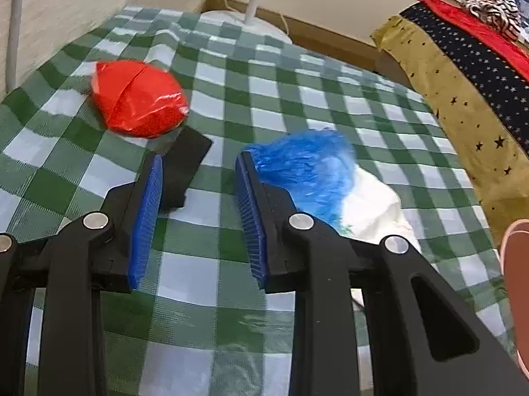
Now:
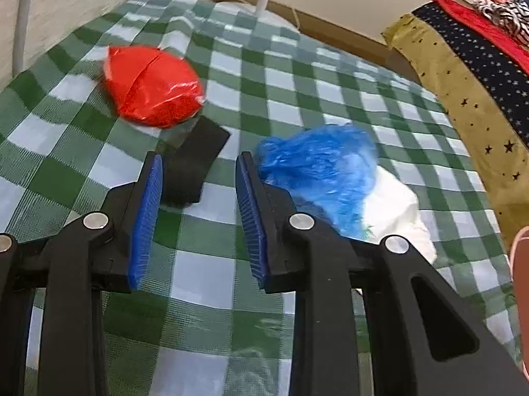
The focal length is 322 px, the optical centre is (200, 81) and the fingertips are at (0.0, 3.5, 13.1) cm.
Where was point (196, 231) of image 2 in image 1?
[180, 234]
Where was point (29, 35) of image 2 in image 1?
[20, 53]
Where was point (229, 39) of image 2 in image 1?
[214, 50]
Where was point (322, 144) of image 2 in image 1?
[301, 148]
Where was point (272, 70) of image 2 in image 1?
[256, 78]
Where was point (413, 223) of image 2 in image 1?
[396, 221]
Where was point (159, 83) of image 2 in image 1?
[144, 95]
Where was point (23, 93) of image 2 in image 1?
[16, 109]
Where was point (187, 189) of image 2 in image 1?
[172, 196]
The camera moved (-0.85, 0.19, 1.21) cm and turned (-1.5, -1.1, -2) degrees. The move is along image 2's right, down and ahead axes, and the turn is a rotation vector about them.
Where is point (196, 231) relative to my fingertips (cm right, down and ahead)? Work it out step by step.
In image 1: (180, 234)
Lens distortion: large, but it has little effect on this depth
With the camera's turn undone = (180, 234) rotated by (1.5, 1.1, 2) degrees = (181, 223)
Parallax in x = 181 - 196 = -15 px
Pixels from centre = 181 - 200 = -19 px
Depth = (focal length × move right - pixels from centre × move ahead) / parallax = (322 × (-0.85) - (-19) × 1.21) / (-15) = (-273.7 - (-22.99)) / (-15) = -250.71 / (-15) = 16.7 cm
Right of the camera ≈ -0.2 cm
Down from the camera ≈ 8.5 cm
From the fingertips = (right, down, depth) - fingertips = (-0.2, 8.5, 16.7) - (0.0, 3.5, 13.1) = (-0.2, 5.0, 3.6) cm
Between the fingers? no
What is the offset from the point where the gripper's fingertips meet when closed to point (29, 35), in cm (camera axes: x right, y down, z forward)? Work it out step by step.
In image 1: (20, 53)
Lens distortion: too large to triangulate
Estimated depth ≈ 23.0 cm
Right of the camera ≈ -13.7 cm
Down from the camera ≈ -3.7 cm
From the fingertips = (right, down, depth) - fingertips = (-13.7, -3.7, 23.0) - (0.0, 3.5, 13.1) = (-13.7, -7.2, 9.9) cm
Between the fingers? no
